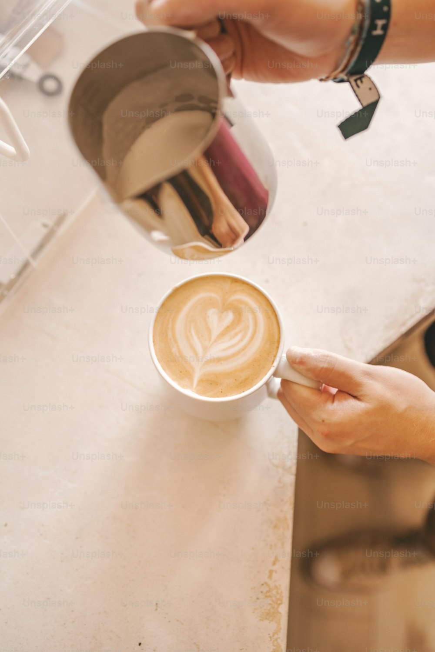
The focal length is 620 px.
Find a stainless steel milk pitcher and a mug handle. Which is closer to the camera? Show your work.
Stainless steel milk pitcher: at (173, 143), depth ~ 35.4 cm
Mug handle: at (290, 376), depth ~ 44.9 cm
Compare the depths: 35.4 < 44.9
Closer: stainless steel milk pitcher
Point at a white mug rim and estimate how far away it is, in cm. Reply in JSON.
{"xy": [192, 393], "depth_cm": 46.0}
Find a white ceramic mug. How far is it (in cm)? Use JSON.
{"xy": [238, 400], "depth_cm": 45.0}
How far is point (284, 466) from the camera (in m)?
0.54
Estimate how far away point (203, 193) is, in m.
0.33
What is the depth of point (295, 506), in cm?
52.4
